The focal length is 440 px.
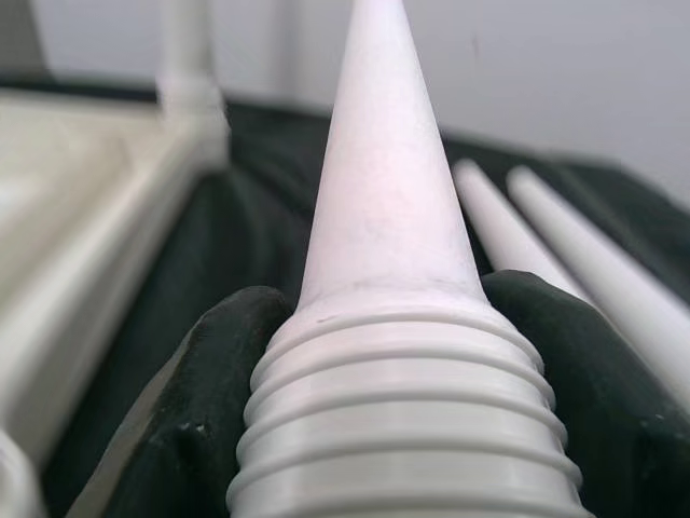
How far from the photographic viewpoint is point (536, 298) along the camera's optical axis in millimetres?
75

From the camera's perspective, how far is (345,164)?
0.097m

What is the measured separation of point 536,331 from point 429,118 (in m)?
0.065

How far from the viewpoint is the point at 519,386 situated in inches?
2.39

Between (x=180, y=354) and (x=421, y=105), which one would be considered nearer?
(x=180, y=354)

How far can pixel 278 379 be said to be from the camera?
6.0cm

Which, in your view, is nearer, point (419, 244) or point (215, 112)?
point (419, 244)

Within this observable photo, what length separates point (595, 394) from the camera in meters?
0.060

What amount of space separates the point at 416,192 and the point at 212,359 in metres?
0.049

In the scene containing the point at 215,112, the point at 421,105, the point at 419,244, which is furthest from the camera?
the point at 215,112

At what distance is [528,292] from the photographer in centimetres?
7.7

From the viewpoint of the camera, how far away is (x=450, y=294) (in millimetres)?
67

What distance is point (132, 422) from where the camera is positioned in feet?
0.191

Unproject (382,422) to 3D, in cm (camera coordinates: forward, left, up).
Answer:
(5.7, -0.5, -2.2)

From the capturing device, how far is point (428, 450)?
0.191ft

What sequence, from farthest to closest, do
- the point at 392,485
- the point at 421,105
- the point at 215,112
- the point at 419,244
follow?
1. the point at 215,112
2. the point at 421,105
3. the point at 419,244
4. the point at 392,485

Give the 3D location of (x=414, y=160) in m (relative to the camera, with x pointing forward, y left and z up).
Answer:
(0.095, -0.015, 0.020)

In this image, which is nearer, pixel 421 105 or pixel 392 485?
pixel 392 485

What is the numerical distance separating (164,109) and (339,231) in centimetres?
28.5

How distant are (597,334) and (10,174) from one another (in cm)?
26.8

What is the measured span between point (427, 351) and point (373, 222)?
0.028 m

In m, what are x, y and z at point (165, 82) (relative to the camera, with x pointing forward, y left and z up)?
(0.310, 0.128, 0.122)

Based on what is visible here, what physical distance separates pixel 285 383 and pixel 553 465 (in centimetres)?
3.9
